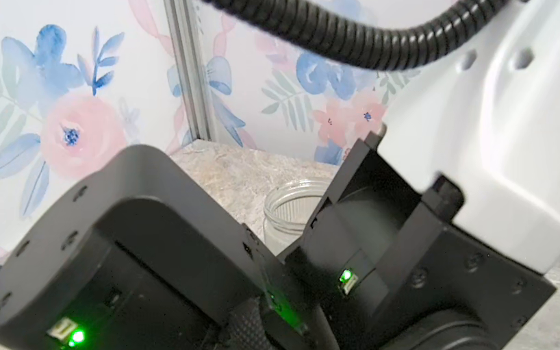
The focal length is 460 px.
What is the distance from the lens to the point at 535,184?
124 millimetres

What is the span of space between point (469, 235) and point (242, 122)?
2.504 feet

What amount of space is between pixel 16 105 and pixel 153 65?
0.796 ft

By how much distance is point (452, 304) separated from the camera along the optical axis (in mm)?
131

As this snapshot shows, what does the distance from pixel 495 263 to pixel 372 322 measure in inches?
1.50

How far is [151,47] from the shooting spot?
80.8cm

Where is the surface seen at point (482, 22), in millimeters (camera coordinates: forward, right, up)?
(121, 50, 33)

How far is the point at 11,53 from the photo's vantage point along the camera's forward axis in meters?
0.62

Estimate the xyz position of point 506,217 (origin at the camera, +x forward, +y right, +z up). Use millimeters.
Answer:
(124, 61, -11)

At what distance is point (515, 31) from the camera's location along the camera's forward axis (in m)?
0.12

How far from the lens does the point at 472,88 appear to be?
131 millimetres

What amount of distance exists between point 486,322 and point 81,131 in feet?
2.26

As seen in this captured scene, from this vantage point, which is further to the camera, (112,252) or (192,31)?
(192,31)

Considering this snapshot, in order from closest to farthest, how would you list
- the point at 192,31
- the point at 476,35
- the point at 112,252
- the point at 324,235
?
the point at 112,252 < the point at 476,35 < the point at 324,235 < the point at 192,31

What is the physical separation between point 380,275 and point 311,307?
0.094 feet

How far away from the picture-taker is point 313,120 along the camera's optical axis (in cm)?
79.0

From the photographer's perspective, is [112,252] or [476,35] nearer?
[112,252]

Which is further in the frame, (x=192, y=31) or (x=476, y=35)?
(x=192, y=31)

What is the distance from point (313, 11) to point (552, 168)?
76 mm

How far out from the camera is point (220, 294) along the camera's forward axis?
12.4 cm

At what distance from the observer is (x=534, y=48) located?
0.12 m

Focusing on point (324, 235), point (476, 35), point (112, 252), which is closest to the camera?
point (112, 252)

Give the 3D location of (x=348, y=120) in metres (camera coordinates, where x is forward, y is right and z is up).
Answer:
(0.754, 0.108, 0.074)
